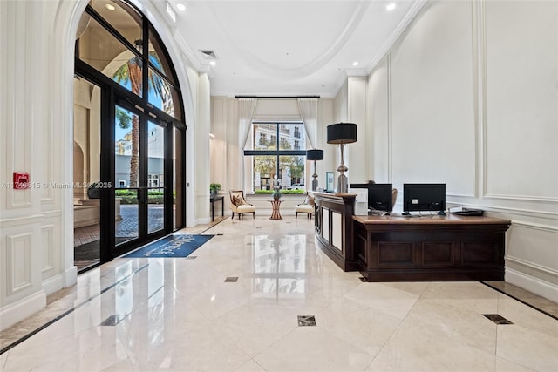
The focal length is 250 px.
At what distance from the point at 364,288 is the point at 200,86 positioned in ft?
21.6

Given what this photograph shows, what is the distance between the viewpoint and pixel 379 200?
3.48 m

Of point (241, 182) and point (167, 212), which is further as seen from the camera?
point (241, 182)

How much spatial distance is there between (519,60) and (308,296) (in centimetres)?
343

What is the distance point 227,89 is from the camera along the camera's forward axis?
8.66m

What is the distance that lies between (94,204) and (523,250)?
5.48 meters

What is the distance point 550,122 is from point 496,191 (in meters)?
0.90

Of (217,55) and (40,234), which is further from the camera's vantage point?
(217,55)

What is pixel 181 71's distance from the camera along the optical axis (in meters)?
6.04

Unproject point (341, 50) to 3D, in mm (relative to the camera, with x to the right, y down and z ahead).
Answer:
(1543, -3344, 6160)

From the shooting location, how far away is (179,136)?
6.31 metres

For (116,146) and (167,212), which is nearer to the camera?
(116,146)

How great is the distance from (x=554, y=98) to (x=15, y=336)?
5.08 metres

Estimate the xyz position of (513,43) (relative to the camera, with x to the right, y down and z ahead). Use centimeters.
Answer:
(262, -159, 278)

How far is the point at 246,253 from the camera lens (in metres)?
4.16

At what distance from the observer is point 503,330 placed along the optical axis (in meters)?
1.93

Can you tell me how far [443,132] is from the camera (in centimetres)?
396

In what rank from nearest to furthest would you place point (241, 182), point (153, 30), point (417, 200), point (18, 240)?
point (18, 240) → point (417, 200) → point (153, 30) → point (241, 182)

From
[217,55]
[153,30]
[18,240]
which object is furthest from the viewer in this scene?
[217,55]

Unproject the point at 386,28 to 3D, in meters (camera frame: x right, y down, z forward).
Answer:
(2.28, -3.35, 5.28)

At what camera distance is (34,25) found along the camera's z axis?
2205 millimetres

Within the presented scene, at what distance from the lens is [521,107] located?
270 centimetres

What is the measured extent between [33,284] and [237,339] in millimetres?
1934
